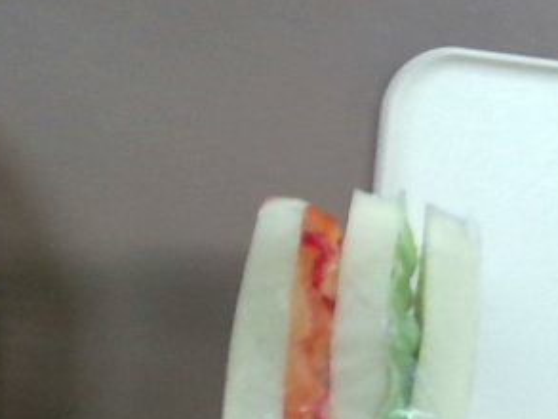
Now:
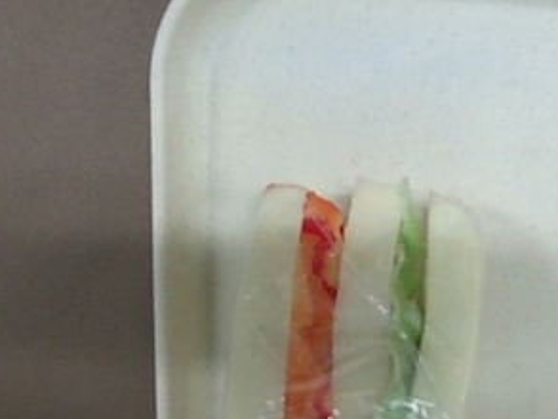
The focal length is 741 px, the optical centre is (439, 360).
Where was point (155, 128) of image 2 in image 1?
[378, 138]
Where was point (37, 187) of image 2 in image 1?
[308, 165]
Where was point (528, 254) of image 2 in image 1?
[557, 205]
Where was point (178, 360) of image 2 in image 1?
hidden
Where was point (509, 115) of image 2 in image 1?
[551, 138]
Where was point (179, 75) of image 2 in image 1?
[390, 112]
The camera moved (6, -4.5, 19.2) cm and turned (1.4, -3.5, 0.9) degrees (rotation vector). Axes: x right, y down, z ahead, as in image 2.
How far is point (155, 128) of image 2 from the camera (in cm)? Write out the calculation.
Same point in image 1: (378, 138)
Lens distortion: small
With the camera's turn undone = (378, 138) rotated by (-1.4, 3.5, -0.9) degrees = (420, 159)
Shift in x = 420 - 155 = 265 px
Pixels from centre = 420 - 439 = -19 px
Depth = (focal length * move right - pixels from centre * move ahead) / shift = (741 * 6 - (-19) * 19.2) / 265 = (4446 - (-364.8)) / 265 = 4810.8 / 265 = 18.2 cm
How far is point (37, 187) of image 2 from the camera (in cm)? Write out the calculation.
Same point in image 1: (308, 165)
Lens distortion: small
With the camera's turn undone = (308, 165) rotated by (-1.4, 3.5, -0.9) degrees = (352, 188)
Shift in x = 352 - 37 = 315 px
Pixels from centre = 352 - 439 = -87 px
Depth = (focal length * move right - pixels from centre * move ahead) / shift = (741 * 6 - (-87) * 19.2) / 315 = (4446 - (-1670.4)) / 315 = 6116.4 / 315 = 19.4 cm
